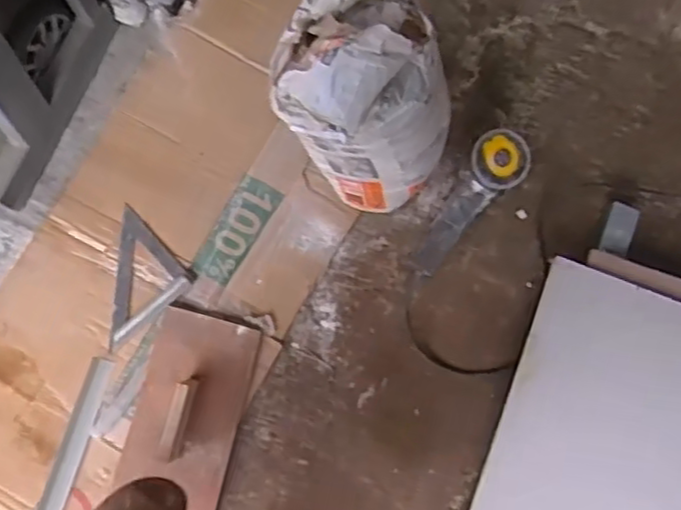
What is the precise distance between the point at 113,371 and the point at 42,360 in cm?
13.6

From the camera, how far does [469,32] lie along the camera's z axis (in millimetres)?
1343

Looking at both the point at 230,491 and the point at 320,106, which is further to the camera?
the point at 230,491

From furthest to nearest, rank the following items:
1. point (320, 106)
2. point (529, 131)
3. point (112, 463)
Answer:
point (529, 131)
point (112, 463)
point (320, 106)

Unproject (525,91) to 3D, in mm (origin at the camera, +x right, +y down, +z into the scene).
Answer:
(366, -324, 1344)

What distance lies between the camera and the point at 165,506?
101.9 cm

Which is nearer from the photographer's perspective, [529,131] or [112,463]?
[112,463]

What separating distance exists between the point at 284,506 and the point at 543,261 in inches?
25.58

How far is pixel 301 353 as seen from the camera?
124.2cm

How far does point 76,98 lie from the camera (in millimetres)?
1284

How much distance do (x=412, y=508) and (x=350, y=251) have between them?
47.6 centimetres

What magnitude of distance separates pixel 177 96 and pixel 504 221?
0.667 m

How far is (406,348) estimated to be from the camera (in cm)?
123.4

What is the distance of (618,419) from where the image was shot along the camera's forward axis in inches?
62.86

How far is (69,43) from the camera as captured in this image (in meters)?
1.234

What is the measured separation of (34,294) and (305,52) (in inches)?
28.53

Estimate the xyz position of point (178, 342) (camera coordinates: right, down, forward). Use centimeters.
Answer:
(-28.9, 15.7, 121.3)

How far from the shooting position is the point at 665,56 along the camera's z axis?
1.410 metres

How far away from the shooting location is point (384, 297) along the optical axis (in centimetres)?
125.8

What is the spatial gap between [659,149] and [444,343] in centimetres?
58.8

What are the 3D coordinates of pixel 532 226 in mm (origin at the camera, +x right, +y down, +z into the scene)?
(366, -55, 1297)

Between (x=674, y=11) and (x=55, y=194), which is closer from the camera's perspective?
(x=55, y=194)

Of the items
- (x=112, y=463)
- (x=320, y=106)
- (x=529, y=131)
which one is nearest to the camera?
(x=320, y=106)
